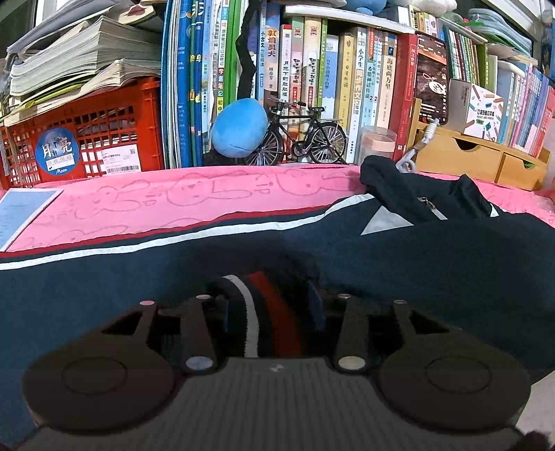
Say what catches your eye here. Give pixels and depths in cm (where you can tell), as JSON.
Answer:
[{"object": "pink bunny blanket", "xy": [194, 201], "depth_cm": 26.9}, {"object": "wooden drawer box", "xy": [486, 160], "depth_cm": 36.3}, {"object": "model bicycle", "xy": [301, 138], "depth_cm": 36.2}, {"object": "navy jacket", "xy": [433, 263]}, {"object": "red crate", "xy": [86, 138], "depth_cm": 27.2}, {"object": "blue sheet", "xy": [20, 211]}]

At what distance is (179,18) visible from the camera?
222mm

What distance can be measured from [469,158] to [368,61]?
0.807 feet

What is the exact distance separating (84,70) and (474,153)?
23.16 inches

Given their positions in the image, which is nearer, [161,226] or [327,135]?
[161,226]

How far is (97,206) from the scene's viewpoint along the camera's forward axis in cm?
25.3

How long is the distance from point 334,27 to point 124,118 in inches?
12.38

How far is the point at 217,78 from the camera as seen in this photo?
28.3 cm

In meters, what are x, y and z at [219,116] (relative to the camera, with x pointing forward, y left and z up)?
(0.285, 0.068, 0.130)

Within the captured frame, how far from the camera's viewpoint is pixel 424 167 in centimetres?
36.4

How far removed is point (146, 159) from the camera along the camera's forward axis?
30.2 centimetres

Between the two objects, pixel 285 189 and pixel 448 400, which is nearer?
pixel 448 400

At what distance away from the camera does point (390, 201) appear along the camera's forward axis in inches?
9.67

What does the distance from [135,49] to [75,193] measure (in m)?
0.206

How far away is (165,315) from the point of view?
0.085m

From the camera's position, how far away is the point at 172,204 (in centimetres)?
26.3

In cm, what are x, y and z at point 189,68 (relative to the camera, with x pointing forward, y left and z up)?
(26.6, 10.7, 19.3)

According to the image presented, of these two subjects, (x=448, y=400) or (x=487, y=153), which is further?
(x=487, y=153)
